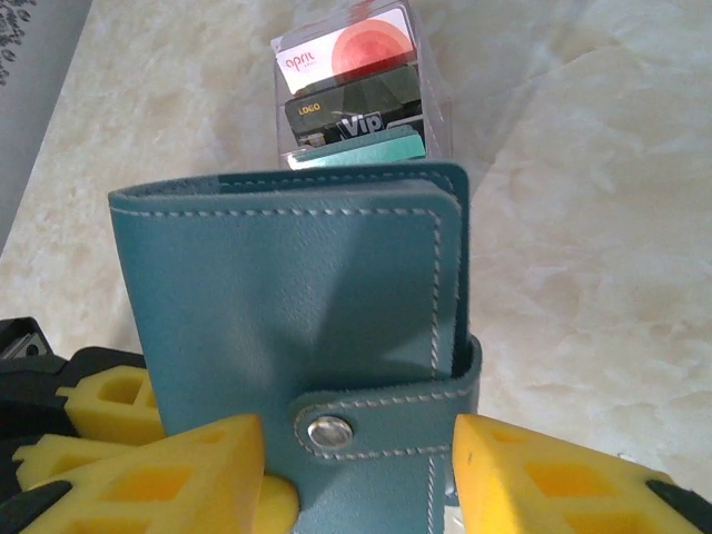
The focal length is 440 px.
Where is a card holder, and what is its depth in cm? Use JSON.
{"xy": [297, 297], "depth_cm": 8.7}
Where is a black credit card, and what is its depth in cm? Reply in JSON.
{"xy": [357, 108], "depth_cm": 27.0}
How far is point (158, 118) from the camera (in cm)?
45.1
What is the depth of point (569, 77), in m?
0.268
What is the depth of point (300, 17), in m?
0.390
